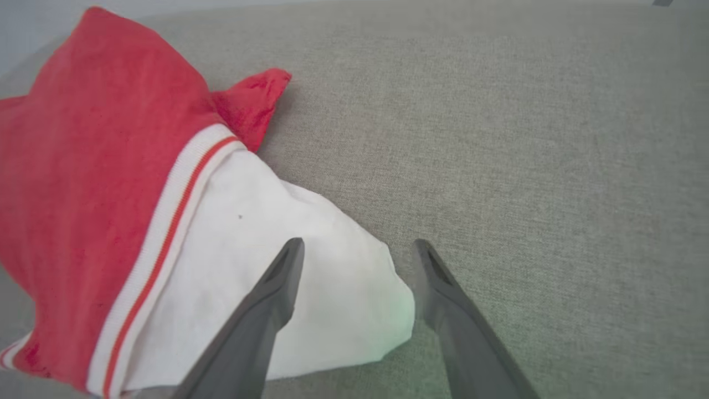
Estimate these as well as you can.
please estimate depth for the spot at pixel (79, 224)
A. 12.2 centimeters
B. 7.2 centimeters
A

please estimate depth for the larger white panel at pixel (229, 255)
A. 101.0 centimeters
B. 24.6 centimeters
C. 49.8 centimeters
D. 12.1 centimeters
D

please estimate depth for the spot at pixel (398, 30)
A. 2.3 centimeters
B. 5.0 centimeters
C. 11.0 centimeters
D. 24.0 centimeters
D

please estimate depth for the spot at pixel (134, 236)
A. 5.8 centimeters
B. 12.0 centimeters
B

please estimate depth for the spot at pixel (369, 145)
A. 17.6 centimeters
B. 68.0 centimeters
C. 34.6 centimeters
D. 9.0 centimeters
A

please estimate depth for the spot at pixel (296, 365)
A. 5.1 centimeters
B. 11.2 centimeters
B

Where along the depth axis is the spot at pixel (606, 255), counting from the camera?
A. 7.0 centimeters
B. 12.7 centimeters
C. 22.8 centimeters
B

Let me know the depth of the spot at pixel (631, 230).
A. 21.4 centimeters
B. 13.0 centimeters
B

